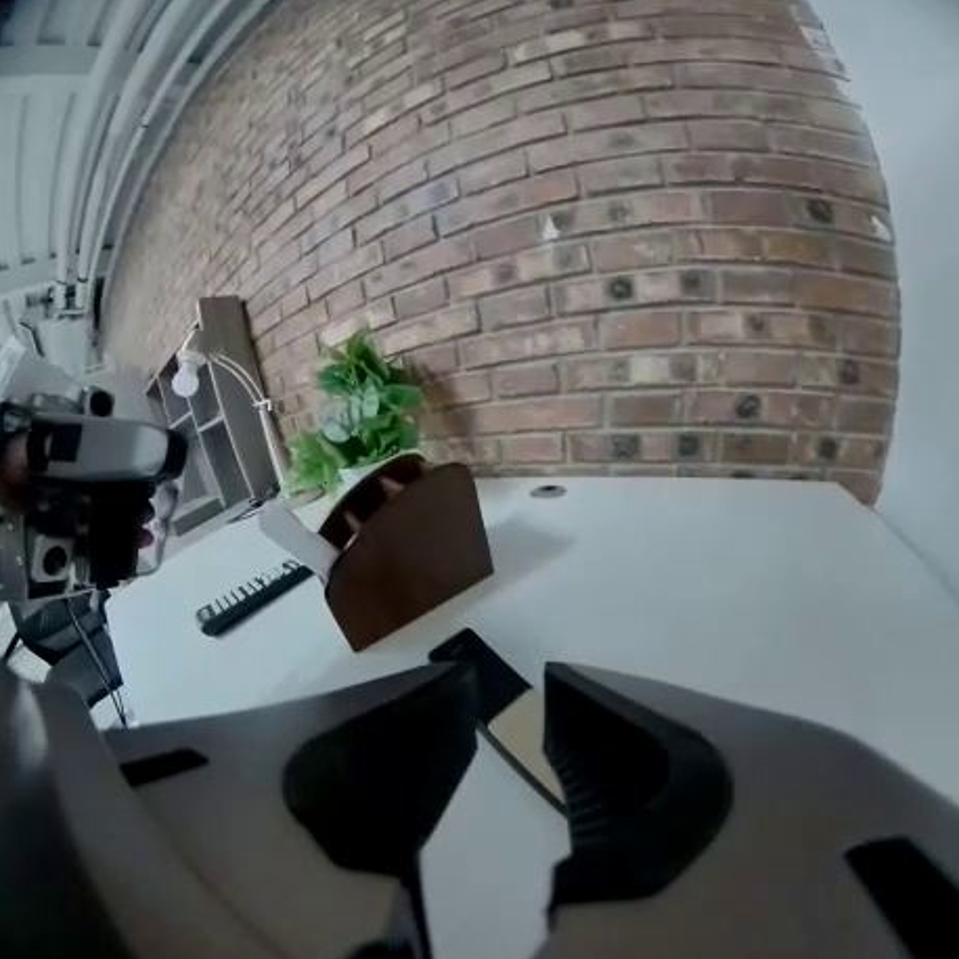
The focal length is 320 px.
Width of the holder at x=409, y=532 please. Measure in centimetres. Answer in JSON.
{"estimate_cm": 14.3}

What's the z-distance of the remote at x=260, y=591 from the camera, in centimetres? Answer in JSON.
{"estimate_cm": 31.5}

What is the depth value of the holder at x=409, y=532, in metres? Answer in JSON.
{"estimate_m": 0.252}

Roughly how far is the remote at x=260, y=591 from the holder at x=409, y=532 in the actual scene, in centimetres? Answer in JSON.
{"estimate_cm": 23.4}

